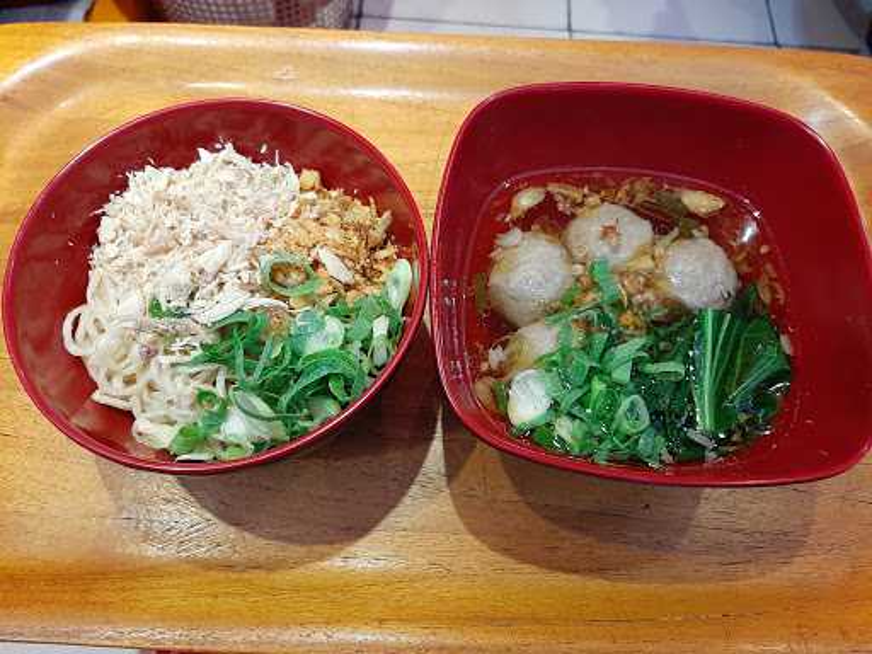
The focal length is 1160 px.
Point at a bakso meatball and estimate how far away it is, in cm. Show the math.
Location: (528, 278)
Endpoints: (504, 317), (554, 239)
Apparent span = √((554 - 504)² + (317 - 239)²) = 93 px
Actual span ≈ 3.1 cm
Distance from the camera = focal length × actual span / apparent span = 1160 × 3.1 / 93 = 38.7 cm
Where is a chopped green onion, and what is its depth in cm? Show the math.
Location: (293, 263)
Endpoints: (261, 266), (319, 285)
Apparent span = √((319 - 261)² + (285 - 266)²) = 61 px
Actual span ≈ 2.0 cm
Distance from the camera = focal length × actual span / apparent span = 1160 × 2.0 / 61 = 38.0 cm
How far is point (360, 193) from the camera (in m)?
0.396
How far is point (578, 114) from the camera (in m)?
0.399
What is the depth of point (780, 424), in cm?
37.6
